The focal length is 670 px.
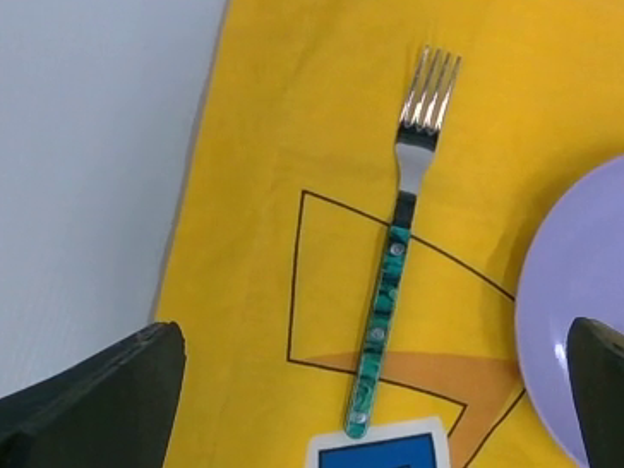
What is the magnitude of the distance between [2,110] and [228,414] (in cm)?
19.0

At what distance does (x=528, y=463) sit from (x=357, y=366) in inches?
4.54

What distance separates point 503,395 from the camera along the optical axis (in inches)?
14.47

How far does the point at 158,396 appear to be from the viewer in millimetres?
136

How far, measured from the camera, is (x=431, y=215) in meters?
0.37

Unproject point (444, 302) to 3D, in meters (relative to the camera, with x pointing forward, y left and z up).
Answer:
(0.367, -0.074, -0.038)

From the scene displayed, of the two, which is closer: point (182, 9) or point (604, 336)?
point (604, 336)

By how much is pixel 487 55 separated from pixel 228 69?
0.15m

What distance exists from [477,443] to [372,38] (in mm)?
232

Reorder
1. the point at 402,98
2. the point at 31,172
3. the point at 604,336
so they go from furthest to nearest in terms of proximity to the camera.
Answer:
the point at 402,98 → the point at 31,172 → the point at 604,336

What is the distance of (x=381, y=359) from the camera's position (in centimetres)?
35.7

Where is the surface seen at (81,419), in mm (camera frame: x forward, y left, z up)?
(102, 34, -28)

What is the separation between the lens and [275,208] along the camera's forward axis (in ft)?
1.17

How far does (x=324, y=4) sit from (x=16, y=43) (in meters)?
0.16

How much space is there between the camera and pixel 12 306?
341 millimetres

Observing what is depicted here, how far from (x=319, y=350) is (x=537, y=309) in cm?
12.6

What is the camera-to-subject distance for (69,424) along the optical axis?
0.10m

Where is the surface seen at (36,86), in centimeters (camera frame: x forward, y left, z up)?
(34.9, 13.7, 7.4)

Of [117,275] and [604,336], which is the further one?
[117,275]

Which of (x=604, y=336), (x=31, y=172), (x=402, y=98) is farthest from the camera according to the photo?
(x=402, y=98)

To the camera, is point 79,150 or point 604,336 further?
point 79,150

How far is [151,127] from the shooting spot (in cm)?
35.4

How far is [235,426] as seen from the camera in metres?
0.35
